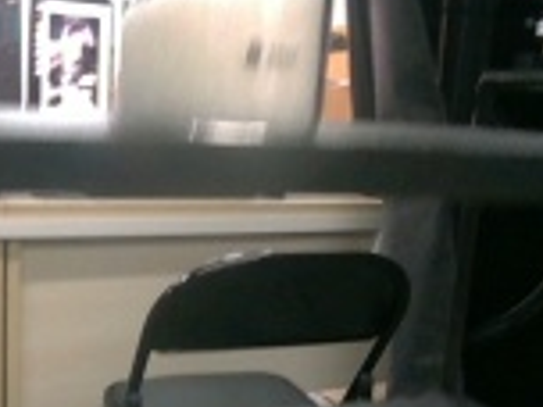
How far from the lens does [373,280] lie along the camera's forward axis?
1.281 metres

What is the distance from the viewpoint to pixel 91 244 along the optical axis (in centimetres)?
164.7

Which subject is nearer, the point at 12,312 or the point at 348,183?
the point at 348,183

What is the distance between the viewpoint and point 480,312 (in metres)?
1.758

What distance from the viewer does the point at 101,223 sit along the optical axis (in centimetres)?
163.5

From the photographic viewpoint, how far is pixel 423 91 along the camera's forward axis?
1635 mm

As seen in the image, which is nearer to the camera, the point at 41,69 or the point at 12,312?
the point at 12,312

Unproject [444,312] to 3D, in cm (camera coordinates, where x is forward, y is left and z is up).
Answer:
(167.4, -36.1, -23.3)

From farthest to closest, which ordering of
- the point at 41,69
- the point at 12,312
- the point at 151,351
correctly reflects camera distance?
1. the point at 41,69
2. the point at 12,312
3. the point at 151,351

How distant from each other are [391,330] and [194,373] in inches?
19.07

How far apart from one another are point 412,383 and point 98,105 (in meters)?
0.981

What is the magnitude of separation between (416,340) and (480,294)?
0.187 m

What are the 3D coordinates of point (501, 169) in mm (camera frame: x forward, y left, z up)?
(350, -99, 14)

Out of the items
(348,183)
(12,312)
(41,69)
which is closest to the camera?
(348,183)

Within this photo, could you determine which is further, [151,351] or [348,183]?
[151,351]

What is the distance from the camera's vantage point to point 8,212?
1.537 metres

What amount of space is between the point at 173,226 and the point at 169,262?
8.7 centimetres

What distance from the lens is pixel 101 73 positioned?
6.175ft

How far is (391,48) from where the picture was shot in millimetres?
1648

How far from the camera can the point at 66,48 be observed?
6.037ft

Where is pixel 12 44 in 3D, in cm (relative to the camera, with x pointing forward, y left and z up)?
(183.2, 61.8, 37.7)

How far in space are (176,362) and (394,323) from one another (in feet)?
1.683

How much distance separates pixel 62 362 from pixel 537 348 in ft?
3.307
